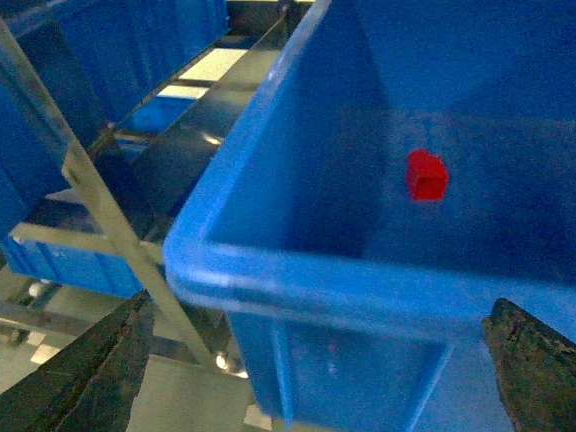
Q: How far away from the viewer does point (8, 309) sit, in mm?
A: around 843 millimetres
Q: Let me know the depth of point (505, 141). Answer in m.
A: around 0.504 metres
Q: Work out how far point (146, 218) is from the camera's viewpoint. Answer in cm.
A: around 40.6 centimetres
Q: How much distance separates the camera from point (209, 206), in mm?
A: around 174 millimetres
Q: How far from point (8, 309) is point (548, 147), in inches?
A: around 40.4 inches
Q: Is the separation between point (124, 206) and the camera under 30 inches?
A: yes
